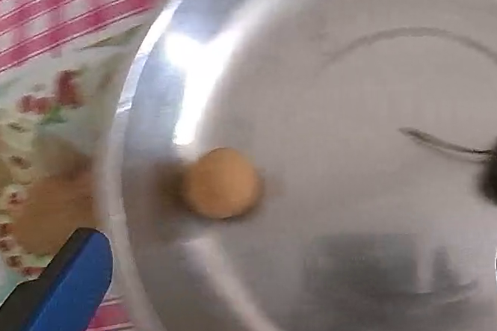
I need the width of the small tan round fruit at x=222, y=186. ~2.8 cm
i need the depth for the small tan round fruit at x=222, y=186 ~15.8 cm
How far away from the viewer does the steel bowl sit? ~15.6 cm
